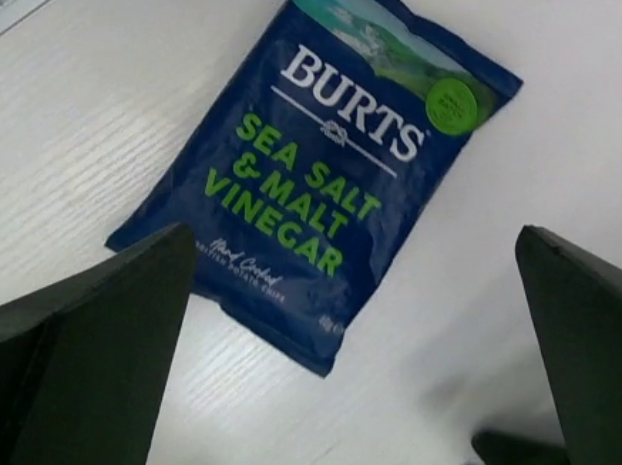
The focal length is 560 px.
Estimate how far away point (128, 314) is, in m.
0.107
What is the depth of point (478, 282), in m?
0.329
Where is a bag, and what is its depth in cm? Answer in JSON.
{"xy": [312, 167], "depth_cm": 27.9}
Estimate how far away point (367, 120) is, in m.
0.281
